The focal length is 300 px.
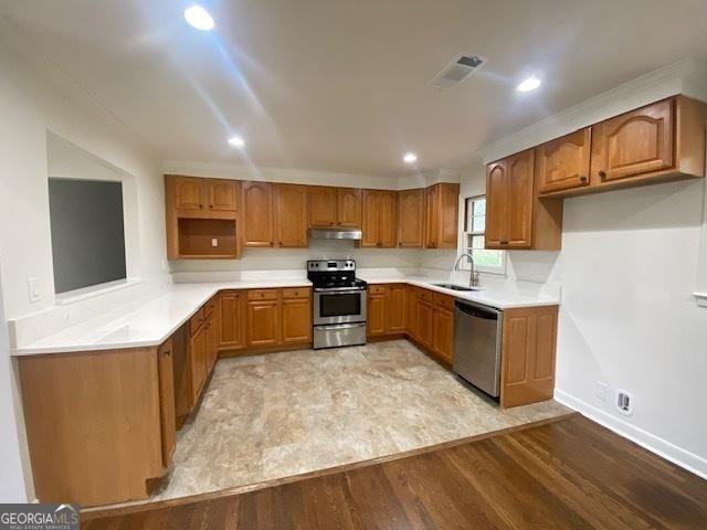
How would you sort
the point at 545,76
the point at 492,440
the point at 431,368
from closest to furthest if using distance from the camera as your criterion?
the point at 545,76
the point at 492,440
the point at 431,368

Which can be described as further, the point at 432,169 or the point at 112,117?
the point at 432,169

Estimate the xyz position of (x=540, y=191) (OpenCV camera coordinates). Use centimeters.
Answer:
(167, -66, 269)

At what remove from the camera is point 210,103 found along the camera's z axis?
7.50ft

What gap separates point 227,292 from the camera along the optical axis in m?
3.85

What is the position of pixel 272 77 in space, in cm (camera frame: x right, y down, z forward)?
(-52, -120, 193)

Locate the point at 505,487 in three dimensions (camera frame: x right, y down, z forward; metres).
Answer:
(0.93, 1.36, 1.84)

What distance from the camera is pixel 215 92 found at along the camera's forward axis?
2.12m

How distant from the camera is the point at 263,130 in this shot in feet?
9.32

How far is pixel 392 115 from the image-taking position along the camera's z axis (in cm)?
250

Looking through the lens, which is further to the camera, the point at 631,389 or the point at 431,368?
the point at 431,368

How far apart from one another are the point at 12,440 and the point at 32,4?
81.5 inches

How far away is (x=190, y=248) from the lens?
4191 millimetres

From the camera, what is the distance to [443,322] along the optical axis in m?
3.61

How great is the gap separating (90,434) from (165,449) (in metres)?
0.39

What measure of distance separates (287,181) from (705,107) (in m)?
3.99

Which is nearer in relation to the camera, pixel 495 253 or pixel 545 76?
pixel 545 76

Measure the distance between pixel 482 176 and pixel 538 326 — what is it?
80.2 inches

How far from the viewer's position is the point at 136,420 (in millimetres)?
1695

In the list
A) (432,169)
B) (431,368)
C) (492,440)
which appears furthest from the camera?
(432,169)

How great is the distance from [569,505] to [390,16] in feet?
9.03

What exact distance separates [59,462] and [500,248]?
368cm

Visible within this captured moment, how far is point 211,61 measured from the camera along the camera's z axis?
175 centimetres
